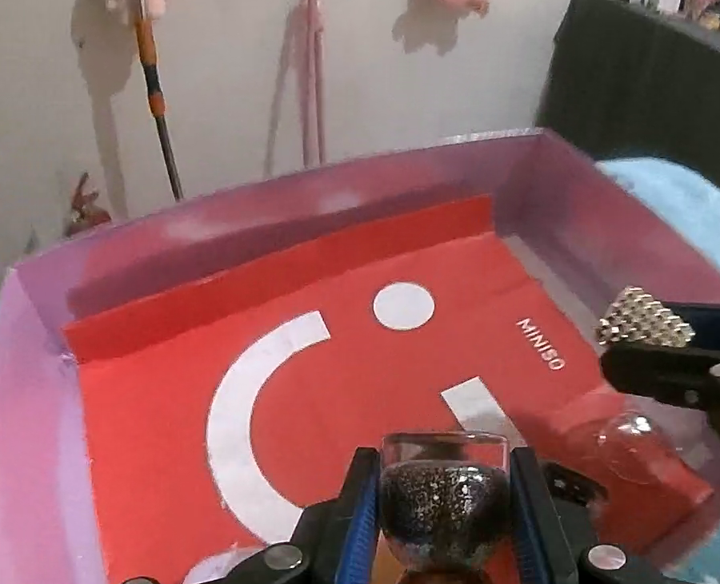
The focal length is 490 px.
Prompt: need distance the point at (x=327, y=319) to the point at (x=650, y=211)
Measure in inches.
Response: Approx. 7.0 inches

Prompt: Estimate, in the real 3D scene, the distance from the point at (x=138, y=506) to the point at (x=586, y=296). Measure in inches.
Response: Approx. 10.3 inches

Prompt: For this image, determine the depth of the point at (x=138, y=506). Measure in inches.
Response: Approx. 7.3 inches

